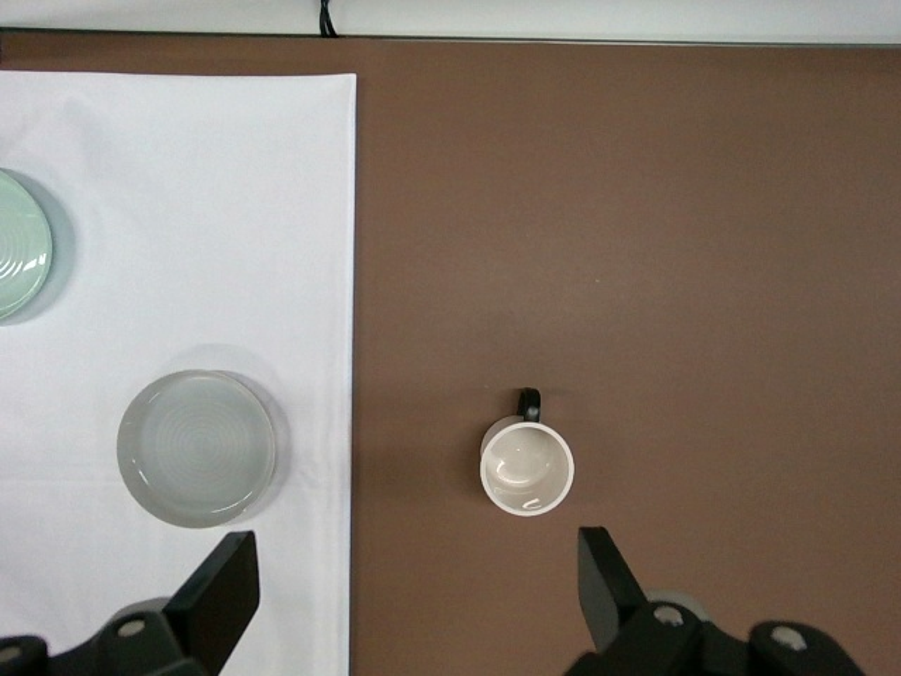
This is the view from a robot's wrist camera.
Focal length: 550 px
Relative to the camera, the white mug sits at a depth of 63.0 centimetres.
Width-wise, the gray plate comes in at 19.0 centimetres.
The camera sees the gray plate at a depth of 63.7 centimetres.
